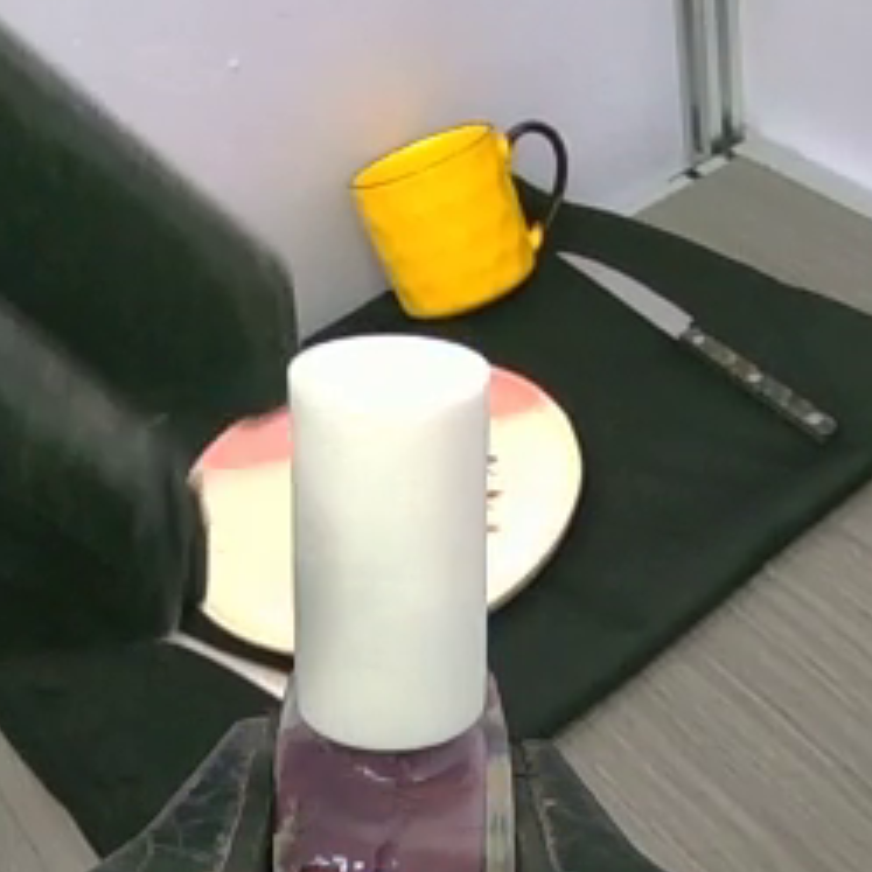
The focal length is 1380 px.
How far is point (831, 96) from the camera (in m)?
0.81
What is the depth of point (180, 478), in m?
0.09
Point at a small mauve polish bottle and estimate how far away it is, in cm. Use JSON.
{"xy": [393, 852], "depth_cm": 11.1}
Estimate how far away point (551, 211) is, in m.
0.79
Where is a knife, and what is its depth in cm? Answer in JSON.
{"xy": [656, 309], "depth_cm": 74.4}
